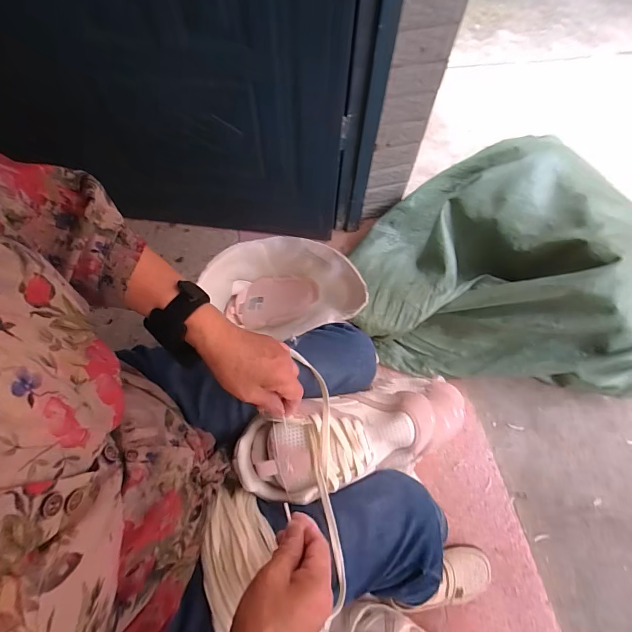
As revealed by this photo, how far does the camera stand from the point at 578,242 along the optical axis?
2.466ft

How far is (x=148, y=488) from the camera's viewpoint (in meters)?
0.307

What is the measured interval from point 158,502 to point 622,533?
101.0 centimetres

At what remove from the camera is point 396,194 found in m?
1.053

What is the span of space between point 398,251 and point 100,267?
0.810m

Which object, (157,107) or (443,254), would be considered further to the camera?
(443,254)

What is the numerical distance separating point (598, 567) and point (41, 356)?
1.079 meters

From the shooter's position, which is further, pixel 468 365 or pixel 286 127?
pixel 468 365

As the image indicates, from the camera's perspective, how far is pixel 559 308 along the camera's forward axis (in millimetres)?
756

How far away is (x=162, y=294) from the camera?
320mm

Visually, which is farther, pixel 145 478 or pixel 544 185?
pixel 544 185

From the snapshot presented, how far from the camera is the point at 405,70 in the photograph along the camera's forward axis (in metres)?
0.712

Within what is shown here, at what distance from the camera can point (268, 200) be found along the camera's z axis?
905mm

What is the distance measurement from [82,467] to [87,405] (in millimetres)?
38

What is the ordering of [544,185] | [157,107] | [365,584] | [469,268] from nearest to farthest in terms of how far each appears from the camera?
[365,584] → [157,107] → [544,185] → [469,268]

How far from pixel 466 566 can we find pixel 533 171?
849 millimetres

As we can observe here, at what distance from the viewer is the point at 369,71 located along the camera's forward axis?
689 millimetres

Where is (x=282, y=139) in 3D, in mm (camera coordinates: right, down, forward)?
(-71, -372, 751)

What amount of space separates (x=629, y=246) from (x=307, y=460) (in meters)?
0.772

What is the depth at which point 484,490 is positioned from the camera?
82.7 centimetres

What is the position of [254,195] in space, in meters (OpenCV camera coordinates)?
(-0.154, -0.303, 0.898)

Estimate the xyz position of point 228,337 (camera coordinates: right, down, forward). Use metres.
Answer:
(-0.082, 0.020, 0.338)

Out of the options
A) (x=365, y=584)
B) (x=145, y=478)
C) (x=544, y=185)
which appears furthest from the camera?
(x=544, y=185)
